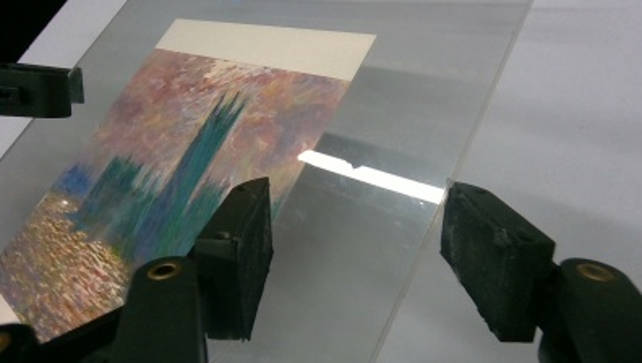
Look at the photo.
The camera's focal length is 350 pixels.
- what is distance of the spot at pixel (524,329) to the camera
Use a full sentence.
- From where the picture was taken, the spot at pixel (524,329) is about 71 mm away.
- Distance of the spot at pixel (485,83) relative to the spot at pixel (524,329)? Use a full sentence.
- distance from the spot at pixel (524,329) to the spot at pixel (485,83) is roughly 129 mm
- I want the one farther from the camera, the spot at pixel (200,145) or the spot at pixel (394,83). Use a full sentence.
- Comparing the spot at pixel (394,83) and the spot at pixel (200,145), the more distant object is the spot at pixel (200,145).
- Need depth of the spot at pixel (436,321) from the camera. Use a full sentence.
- Measured from the camera, the spot at pixel (436,321) is 133 mm away.
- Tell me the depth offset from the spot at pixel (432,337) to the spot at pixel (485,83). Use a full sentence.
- The difference in camera distance, the spot at pixel (485,83) minus the spot at pixel (432,337), is 35 mm.
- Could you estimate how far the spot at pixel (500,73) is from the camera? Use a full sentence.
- The estimated depth of the spot at pixel (500,73) from the camera is 165 mm.
